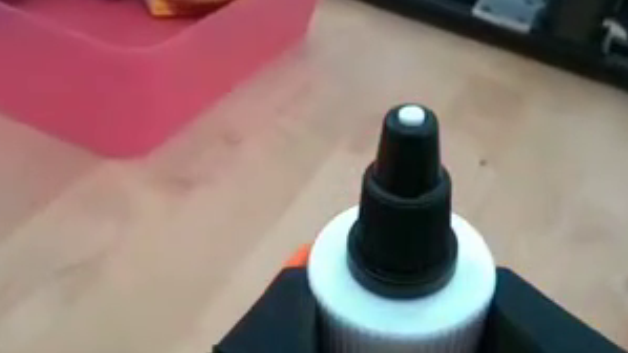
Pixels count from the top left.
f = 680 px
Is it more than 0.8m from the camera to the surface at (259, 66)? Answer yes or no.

No

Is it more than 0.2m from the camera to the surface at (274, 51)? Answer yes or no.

Yes

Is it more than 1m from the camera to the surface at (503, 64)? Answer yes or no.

No

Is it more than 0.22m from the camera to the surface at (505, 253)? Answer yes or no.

Yes

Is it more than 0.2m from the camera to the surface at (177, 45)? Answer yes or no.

Yes

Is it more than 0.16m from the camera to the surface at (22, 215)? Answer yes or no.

Yes

